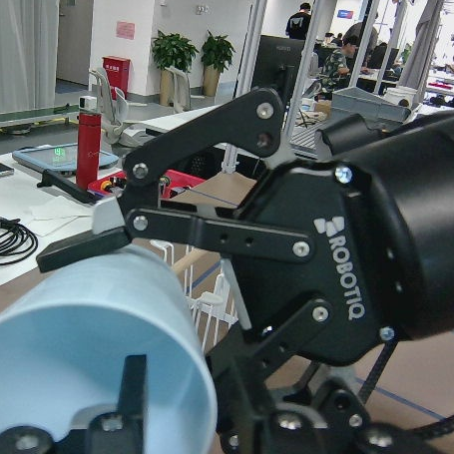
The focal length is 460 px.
fingertips to the cup at pixel (44, 363) along approach axis: 3.7 cm.
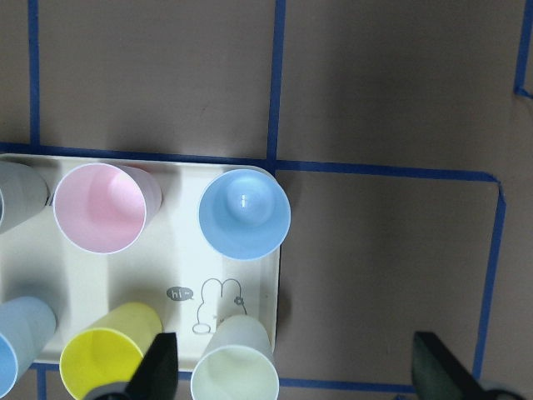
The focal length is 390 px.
fingertips to the cup at pixel (106, 203) along approach axis: 22.5 cm.
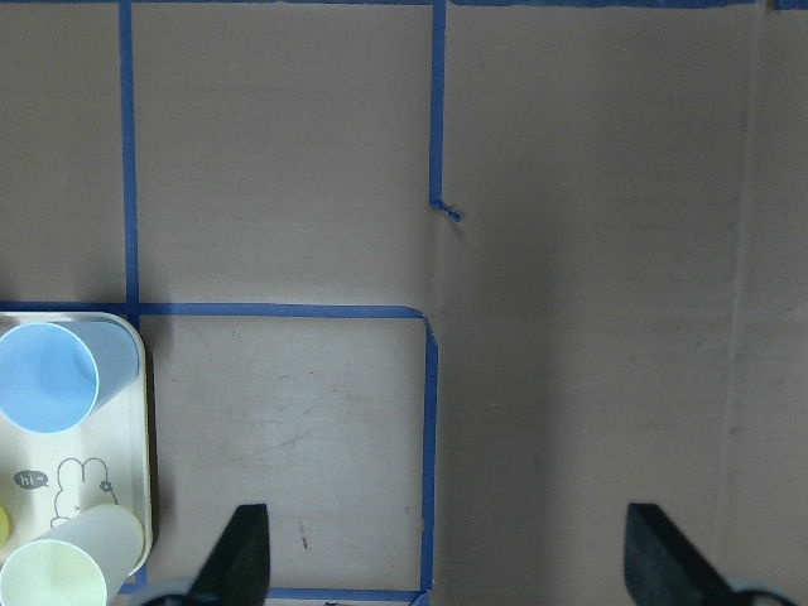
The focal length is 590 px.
fingertips to the cup at pixel (59, 562) along approach axis: 28.2 cm.
